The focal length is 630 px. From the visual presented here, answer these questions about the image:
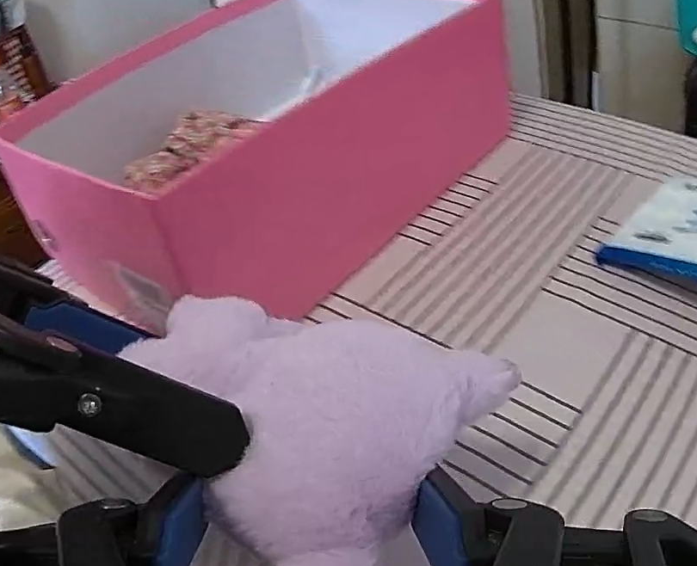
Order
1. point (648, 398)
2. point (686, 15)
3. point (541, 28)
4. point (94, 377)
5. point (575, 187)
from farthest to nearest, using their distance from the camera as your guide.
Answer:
point (541, 28) → point (686, 15) → point (575, 187) → point (648, 398) → point (94, 377)

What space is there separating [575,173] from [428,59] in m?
0.127

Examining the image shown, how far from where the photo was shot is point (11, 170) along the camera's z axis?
1.123 feet

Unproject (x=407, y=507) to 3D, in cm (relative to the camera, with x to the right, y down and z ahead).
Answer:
(1.3, 4.8, 13.3)

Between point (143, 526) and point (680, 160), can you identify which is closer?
point (143, 526)

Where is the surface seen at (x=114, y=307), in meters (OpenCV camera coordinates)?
(-0.136, 0.013, 0.358)

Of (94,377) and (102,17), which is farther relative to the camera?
(102,17)

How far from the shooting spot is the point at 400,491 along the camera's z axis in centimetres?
13.1

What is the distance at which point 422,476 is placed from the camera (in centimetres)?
13.4

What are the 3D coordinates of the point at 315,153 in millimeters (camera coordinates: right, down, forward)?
(-15, -61, 300)

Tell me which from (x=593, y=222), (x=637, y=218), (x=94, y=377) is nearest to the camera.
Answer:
(x=94, y=377)

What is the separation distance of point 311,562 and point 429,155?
28.8 cm

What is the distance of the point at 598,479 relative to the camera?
9.13 inches

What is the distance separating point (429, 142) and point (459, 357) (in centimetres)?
23.7

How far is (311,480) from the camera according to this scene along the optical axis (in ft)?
0.419

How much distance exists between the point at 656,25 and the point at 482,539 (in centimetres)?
114.1

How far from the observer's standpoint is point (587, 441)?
247 millimetres

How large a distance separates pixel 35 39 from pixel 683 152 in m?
1.379

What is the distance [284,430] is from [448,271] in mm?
225

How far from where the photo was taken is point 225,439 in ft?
0.420

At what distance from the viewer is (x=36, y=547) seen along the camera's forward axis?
0.084m

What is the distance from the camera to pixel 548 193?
1.267 ft
